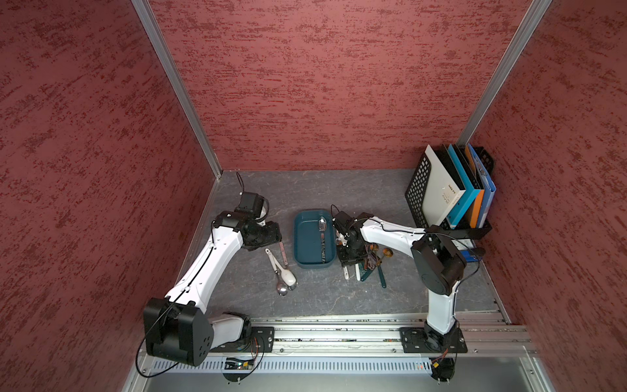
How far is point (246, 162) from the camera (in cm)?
122.5
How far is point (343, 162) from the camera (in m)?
1.228
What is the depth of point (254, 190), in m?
1.156
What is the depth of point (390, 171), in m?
1.238
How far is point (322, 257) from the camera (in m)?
0.924
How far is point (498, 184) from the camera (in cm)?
87.3
